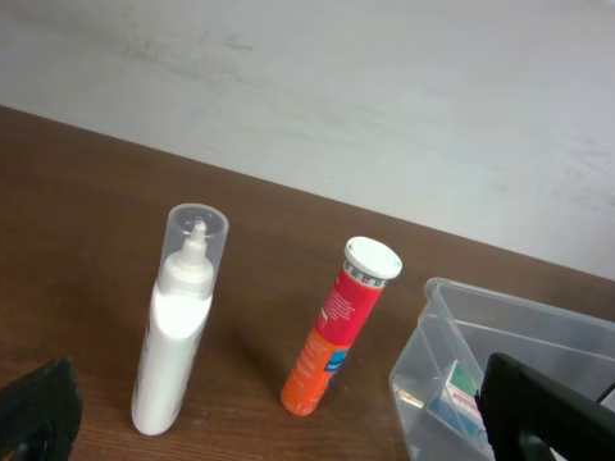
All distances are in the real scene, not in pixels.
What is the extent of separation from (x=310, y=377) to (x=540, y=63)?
1.782 feet

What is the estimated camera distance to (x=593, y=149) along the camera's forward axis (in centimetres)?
65.3

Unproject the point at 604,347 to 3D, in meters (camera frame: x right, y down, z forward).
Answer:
(0.251, 0.100, 0.364)

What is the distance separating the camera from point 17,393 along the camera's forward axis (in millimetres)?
72

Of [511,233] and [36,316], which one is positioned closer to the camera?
[36,316]

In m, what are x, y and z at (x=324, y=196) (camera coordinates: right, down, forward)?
(0.026, -0.053, 0.650)

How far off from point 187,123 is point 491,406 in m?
0.556

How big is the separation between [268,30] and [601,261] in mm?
695

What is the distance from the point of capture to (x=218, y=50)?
53.3cm

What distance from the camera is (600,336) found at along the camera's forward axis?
0.357 meters

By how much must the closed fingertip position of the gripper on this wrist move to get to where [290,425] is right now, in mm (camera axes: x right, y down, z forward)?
(-6, 101, 190)

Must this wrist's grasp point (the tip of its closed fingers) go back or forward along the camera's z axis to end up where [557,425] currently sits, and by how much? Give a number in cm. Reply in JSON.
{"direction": "back", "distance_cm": 2.3}

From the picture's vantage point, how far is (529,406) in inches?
3.15

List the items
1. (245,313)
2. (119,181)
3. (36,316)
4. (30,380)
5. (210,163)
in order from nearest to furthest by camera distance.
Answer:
(30,380), (36,316), (245,313), (119,181), (210,163)

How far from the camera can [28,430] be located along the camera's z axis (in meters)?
0.074

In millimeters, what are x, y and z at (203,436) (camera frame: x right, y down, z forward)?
(-66, 129, 256)

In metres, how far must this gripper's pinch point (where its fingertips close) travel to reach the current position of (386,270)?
0.147

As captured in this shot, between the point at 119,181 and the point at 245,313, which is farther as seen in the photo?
the point at 119,181

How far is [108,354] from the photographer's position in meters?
0.280

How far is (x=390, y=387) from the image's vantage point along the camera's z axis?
35.1cm

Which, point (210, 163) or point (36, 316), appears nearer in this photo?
point (36, 316)

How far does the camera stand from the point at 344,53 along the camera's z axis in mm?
550

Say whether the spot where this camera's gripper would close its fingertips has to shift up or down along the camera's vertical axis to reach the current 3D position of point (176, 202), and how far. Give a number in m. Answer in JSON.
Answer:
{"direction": "up", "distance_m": 0.066}

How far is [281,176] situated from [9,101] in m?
0.382

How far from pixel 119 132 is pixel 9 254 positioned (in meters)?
0.292

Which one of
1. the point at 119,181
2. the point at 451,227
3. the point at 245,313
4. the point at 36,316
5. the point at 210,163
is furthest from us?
the point at 451,227

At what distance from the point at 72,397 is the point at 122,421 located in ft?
0.600
